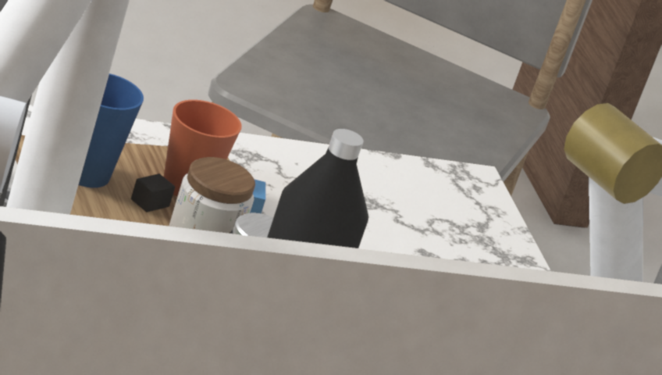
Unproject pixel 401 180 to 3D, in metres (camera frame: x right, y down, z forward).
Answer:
(0.086, -0.009, 2.839)

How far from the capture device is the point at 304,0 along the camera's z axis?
15.886ft

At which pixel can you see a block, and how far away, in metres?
(152, 192), 2.582 metres

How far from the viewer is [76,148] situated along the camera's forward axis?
185.3 cm

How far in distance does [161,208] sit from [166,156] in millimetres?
68

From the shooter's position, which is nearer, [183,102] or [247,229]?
[247,229]

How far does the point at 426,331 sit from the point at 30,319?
0.325m

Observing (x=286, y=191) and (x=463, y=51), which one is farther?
(x=463, y=51)

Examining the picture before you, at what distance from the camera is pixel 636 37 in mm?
4127

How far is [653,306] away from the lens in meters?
1.933

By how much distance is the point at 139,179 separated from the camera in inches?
102.15

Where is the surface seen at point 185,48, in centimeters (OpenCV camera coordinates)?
(-28.1, -26.8, 449.5)

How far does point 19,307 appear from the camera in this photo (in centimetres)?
178.5

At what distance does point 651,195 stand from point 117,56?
1070mm

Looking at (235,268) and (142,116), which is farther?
(142,116)

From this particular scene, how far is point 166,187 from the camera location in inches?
102.23

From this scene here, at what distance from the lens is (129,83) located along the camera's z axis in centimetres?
260.6

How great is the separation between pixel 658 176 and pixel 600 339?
35.2 cm

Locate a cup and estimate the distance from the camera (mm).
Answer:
(198, 137), 2593 mm
